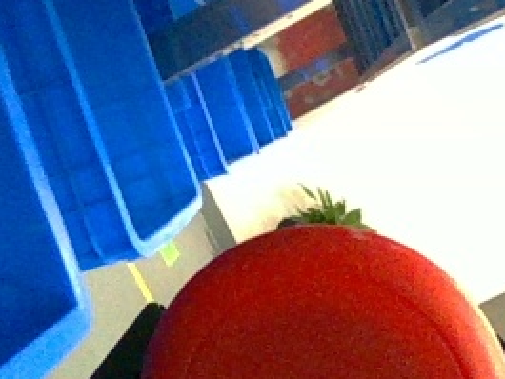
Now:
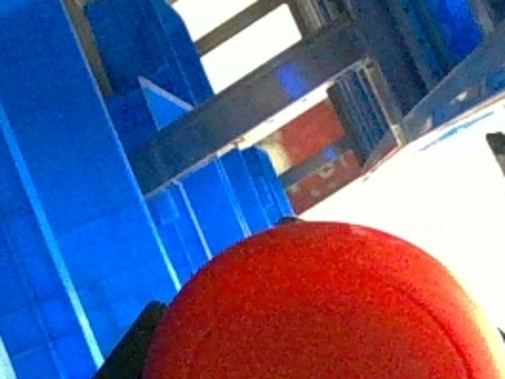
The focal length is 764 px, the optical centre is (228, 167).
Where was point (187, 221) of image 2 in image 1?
[199, 113]
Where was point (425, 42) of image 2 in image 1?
out of view
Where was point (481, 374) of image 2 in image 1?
on the gripper
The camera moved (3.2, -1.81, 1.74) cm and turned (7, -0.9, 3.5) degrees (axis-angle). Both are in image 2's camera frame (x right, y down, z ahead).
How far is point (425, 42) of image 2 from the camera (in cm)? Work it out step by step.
Same point in image 1: out of view, so can't triangulate
Estimated depth ≈ 79.6 cm
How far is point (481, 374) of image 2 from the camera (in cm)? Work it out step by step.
Same point in image 1: it moves with the camera, so can't triangulate
Estimated depth ≈ 7.2 cm
